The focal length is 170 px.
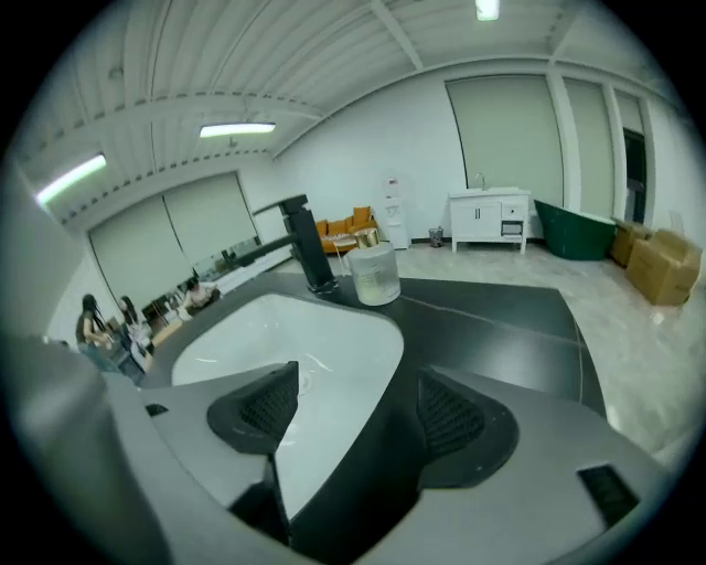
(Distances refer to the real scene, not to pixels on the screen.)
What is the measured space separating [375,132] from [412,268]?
2.47 metres

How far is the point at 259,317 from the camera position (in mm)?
428

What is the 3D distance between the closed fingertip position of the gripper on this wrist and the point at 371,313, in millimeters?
141

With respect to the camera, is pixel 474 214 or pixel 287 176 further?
pixel 287 176

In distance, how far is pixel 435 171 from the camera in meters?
2.19

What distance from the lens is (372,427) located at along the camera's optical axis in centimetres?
11.2

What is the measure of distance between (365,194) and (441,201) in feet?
4.74

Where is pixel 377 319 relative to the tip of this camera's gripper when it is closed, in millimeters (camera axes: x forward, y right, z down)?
(128, 38, -3)

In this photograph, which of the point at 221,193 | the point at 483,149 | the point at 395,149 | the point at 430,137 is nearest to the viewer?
the point at 483,149

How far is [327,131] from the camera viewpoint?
267.6 centimetres

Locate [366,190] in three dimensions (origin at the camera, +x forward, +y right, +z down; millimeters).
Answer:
(2986, 211, -1840)

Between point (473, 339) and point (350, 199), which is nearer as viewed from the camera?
point (473, 339)

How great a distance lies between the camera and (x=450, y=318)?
0.630 ft

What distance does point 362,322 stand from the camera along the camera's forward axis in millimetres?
250

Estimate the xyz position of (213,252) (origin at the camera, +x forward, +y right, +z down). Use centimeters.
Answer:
(312.5, -329.6, -75.3)

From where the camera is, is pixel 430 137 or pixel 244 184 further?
pixel 244 184

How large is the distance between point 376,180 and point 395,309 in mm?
3232

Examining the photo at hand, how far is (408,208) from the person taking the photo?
2733 mm

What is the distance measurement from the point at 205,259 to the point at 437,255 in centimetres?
465.9

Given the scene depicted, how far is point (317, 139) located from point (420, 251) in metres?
3.22

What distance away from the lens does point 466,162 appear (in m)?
1.91

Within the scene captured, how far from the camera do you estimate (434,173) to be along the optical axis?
222.2 cm

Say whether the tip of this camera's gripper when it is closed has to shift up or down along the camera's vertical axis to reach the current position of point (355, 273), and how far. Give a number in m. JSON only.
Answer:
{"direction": "up", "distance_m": 0.068}

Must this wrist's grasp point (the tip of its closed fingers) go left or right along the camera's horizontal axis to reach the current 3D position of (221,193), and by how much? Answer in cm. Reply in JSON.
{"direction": "left", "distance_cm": 316.3}

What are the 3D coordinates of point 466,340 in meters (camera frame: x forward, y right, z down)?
(0.159, 0.121, 0.061)

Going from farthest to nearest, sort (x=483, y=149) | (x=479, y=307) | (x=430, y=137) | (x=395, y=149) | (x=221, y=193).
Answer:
(x=221, y=193)
(x=395, y=149)
(x=430, y=137)
(x=483, y=149)
(x=479, y=307)

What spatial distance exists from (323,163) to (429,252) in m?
2.90
